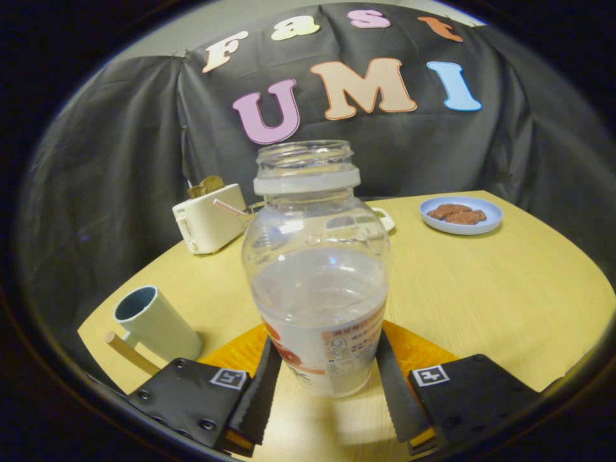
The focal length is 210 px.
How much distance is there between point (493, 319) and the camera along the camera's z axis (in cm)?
13.7

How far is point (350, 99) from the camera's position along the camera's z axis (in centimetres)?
60.0

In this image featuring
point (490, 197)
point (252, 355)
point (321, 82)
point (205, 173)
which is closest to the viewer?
point (252, 355)

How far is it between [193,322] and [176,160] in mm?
923

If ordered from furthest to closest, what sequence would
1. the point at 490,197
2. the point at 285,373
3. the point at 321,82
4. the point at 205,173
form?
the point at 205,173, the point at 321,82, the point at 490,197, the point at 285,373

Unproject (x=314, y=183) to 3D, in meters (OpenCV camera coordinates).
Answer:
(0.002, -0.020, 0.075)

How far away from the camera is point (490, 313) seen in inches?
5.73

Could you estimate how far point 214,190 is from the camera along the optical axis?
1.885 feet

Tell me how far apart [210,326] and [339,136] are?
2.432 ft

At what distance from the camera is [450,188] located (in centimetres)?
62.4

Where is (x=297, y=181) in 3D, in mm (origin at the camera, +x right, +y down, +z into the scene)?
(-4, -21, 75)

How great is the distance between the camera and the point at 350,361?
8.7cm

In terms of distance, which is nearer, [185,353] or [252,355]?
[252,355]

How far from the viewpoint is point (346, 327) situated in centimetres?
7.6

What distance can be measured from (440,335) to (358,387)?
10.6 cm

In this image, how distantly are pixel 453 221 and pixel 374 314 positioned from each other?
38.9cm

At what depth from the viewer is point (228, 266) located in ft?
1.42

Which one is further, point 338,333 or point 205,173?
point 205,173

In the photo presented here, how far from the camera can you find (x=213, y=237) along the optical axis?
51.7 centimetres

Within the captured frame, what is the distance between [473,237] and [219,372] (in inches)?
16.49

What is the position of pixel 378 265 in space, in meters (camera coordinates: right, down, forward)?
(0.029, 0.016, 0.081)

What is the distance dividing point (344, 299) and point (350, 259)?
0.02m
